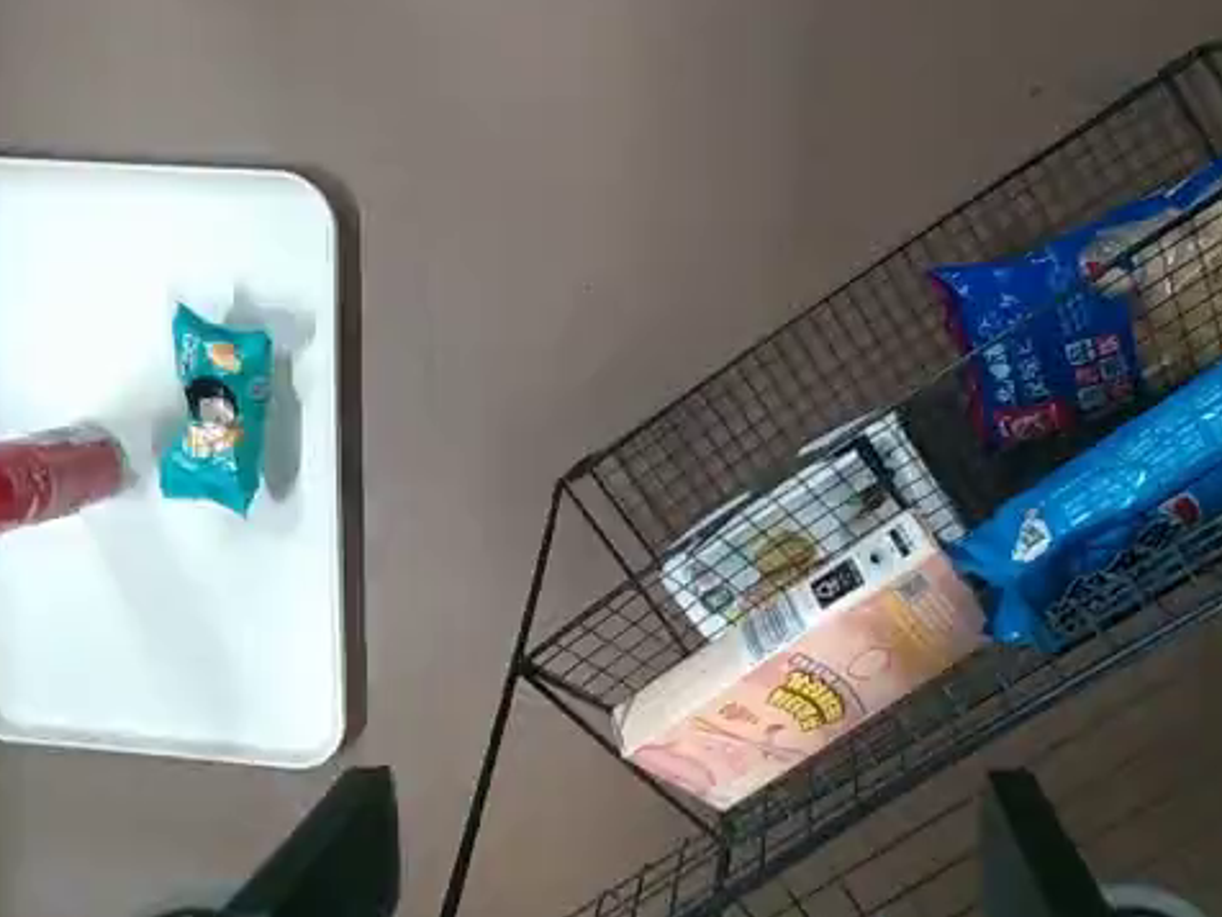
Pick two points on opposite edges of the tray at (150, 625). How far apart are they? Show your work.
True size ≈ 38.4 cm
Edge pixels: (130, 165), (139, 750)
Size in pixels = √((139 − 130)² + (750 − 165)²) = 585 px
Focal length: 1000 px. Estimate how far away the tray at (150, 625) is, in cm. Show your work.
Depth = focal length × true size ÷ size in pixels = 1000 × 38.4 ÷ 585 = 65.6 cm
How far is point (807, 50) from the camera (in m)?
0.552
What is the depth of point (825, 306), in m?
0.573
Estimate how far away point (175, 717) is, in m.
0.660
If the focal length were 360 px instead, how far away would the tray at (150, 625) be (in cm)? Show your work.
Depth = focal length × true size ÷ size in pixels = 360 × 38.4 ÷ 585 = 23.6 cm
